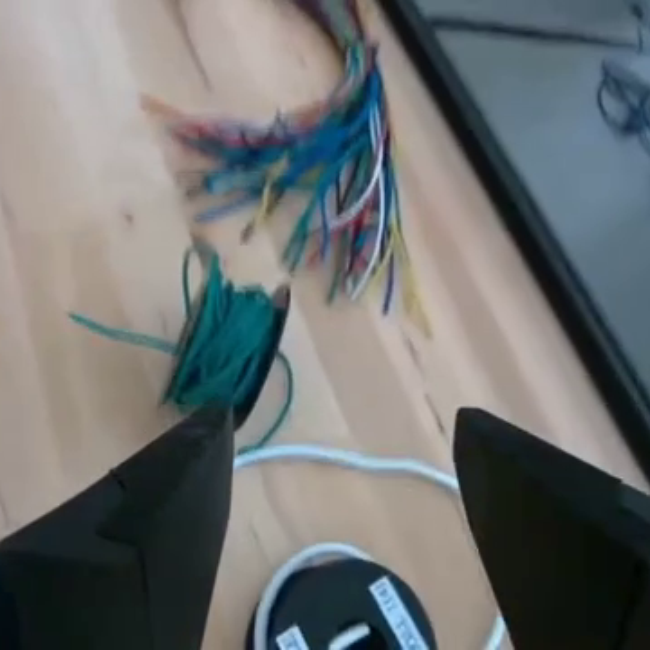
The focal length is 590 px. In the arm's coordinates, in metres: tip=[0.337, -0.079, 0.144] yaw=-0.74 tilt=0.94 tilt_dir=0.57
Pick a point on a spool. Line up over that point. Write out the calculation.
Spool: pixel (345, 598)
Spot straight below the gripper: (189, 560)
Gap right in the image ≈ 0.054 m
Gap up in the image ≈ -0.014 m
Image right, in the arm's axes = (cos(yaw), sin(yaw)) = (cos(-0.74), sin(-0.74)) = (0.738, -0.674)
Image up, in the arm's axes = (-sin(yaw), cos(yaw)) = (0.674, 0.738)
Move = gap right × image right + gap up × image up = 0.054 × (0.738, -0.674) + (-0.014) × (0.674, 0.738) = (0.030, -0.047) m
New position = tip + move = (0.337, -0.079) + (0.030, -0.047) = (0.367, -0.126) m
Distance to move = √(0.030² + (-0.047)²) = 0.056 m
Lined up before the move (within 0.02 m)? 0.056 ≥ 0.02, so no
